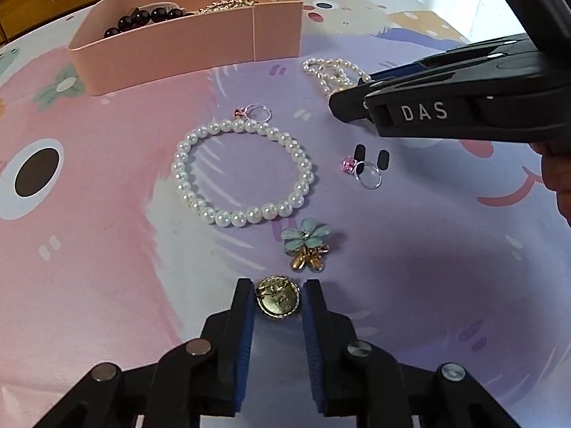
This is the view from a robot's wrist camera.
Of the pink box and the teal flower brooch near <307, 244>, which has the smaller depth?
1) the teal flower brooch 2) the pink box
1
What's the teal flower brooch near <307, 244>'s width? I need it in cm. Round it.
2cm
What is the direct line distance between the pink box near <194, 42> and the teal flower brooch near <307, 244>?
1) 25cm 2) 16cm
2
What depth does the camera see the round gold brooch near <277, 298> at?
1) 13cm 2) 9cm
1
